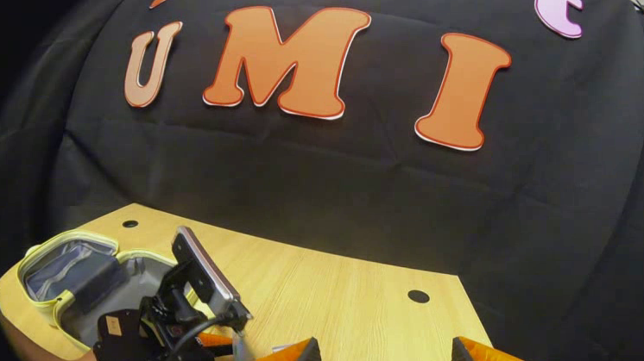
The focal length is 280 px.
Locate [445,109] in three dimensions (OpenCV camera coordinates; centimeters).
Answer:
(25.5, -18.2, 53.7)

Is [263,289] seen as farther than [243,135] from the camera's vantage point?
No

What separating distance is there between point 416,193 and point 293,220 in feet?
1.021

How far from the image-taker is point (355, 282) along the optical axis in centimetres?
59.8

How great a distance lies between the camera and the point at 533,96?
1.560 ft

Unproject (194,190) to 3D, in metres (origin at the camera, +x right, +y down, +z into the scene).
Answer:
(-0.362, 0.020, 0.726)

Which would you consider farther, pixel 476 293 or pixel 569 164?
pixel 476 293

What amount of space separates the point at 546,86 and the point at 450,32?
0.267 m

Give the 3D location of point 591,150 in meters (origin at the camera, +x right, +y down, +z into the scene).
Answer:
(0.664, -0.128, 0.452)

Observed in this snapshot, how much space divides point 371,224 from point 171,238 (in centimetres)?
53.5

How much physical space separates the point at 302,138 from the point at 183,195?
15.94 inches

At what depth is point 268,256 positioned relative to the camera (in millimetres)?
661

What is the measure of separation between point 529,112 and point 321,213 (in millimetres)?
571

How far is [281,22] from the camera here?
56.2cm

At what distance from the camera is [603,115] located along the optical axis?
418 mm

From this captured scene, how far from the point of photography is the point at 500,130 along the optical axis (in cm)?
51.7

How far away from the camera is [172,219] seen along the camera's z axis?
0.757m

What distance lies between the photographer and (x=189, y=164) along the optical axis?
704mm

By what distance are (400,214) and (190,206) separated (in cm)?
58.7

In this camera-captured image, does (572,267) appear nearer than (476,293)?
Yes

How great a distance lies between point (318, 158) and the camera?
0.630 metres
